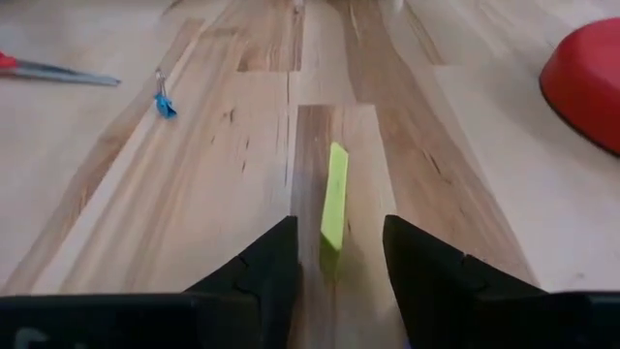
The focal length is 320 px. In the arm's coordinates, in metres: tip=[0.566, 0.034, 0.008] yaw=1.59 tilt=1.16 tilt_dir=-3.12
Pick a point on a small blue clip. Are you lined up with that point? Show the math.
Small blue clip: pixel (166, 102)
Going straight down, the gripper lands at: (344, 248)
Offset right in the image ≈ -0.094 m
Offset up in the image ≈ 0.087 m
Image right, in the arm's axes = (cos(yaw), sin(yaw)) = (cos(1.59), sin(1.59)) = (-0.019, 1.000)
Image up, in the arm's axes = (-sin(yaw), cos(yaw)) = (-1.000, -0.019)
Move = offset right × image right + offset up × image up = -0.094 × (-0.019, 1.000) + 0.087 × (-1.000, -0.019) = (-0.085, -0.096) m
Goal = tip + move = (0.566, 0.034) + (-0.085, -0.096) = (0.481, -0.062) m
Distance to move = √((-0.085)² + (-0.096)²) = 0.128 m
Lined up (within 0.02 m)? 0.128 ≥ 0.02, so no
